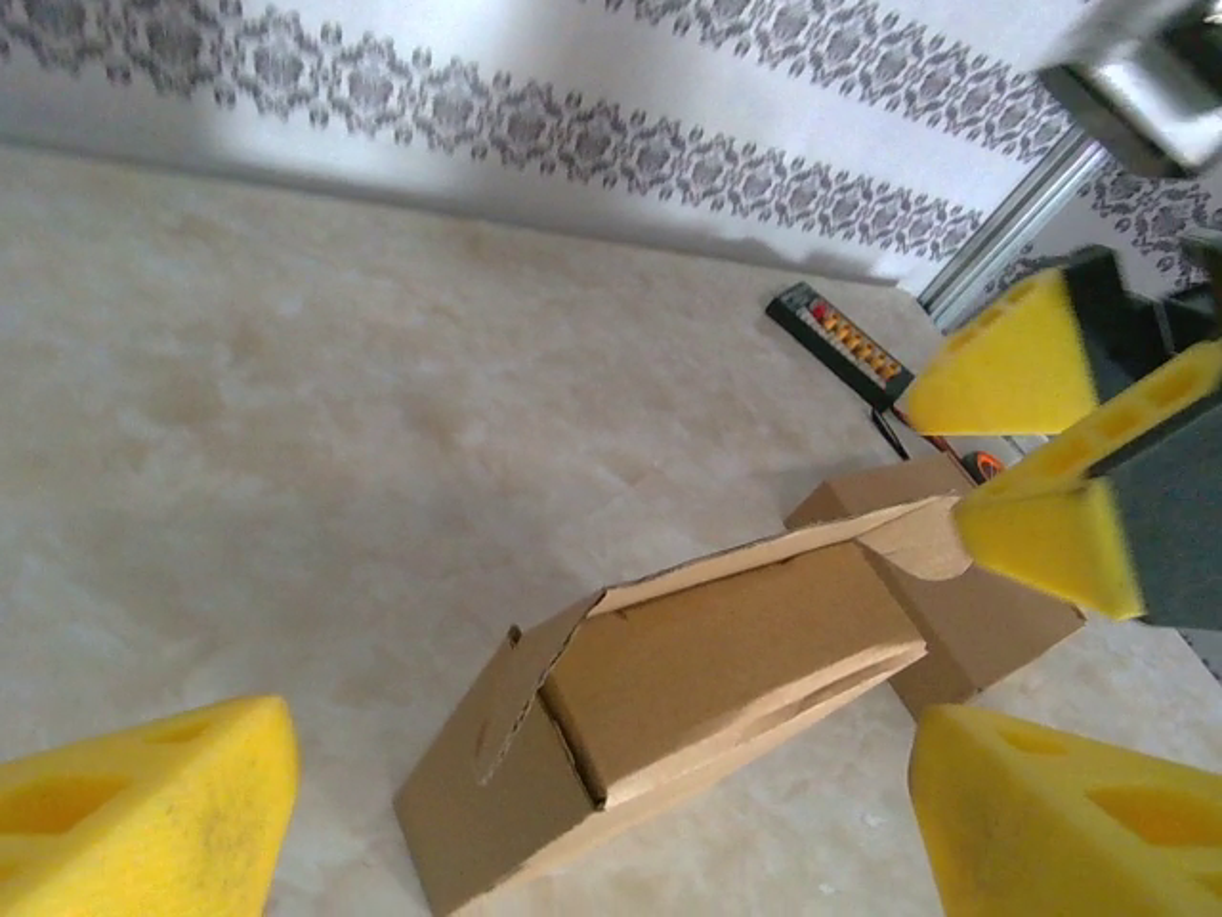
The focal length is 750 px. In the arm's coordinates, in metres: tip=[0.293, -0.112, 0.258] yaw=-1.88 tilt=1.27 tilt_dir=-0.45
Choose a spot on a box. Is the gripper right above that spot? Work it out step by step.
Box: pixel (982, 621)
Where the gripper would land: below the picture
Gap right in the picture ≈ 0.340 m
Gap up in the picture ≈ 0.215 m
Picture right, in the arm's axes = (cos(yaw), sin(yaw)) = (cos(-1.88), sin(-1.88)) = (-0.304, -0.953)
Picture up, in the arm's axes = (-sin(yaw), cos(yaw)) = (0.953, -0.304)
Move = gap right × picture right + gap up × picture up = 0.340 × (-0.304, -0.953) + 0.215 × (0.953, -0.304) = (0.102, -0.389) m
New position = tip + move = (0.293, -0.112) + (0.102, -0.389) = (0.395, -0.501) m
Distance to move = √(0.102² + (-0.389)²) = 0.402 m
Lined up (within 0.02 m)? 0.402 ≥ 0.02, so no
